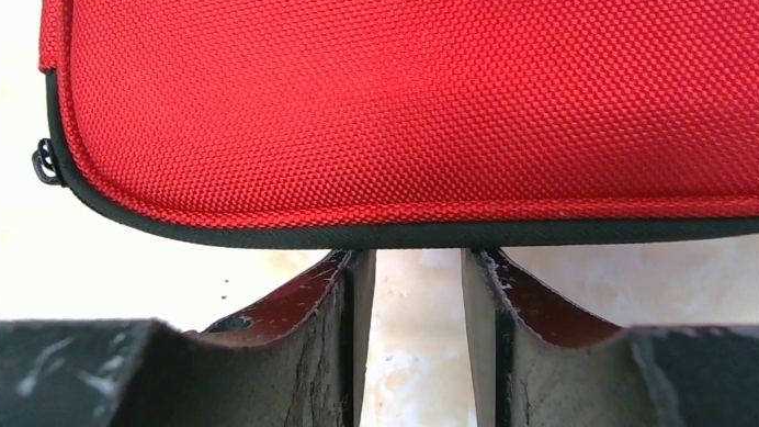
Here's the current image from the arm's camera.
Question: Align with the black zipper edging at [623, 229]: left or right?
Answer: I'd say right.

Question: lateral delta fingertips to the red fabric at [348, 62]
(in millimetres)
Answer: Should be 17 mm to the left.

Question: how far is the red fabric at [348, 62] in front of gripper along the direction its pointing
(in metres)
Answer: 0.017 m in the pointing direction.

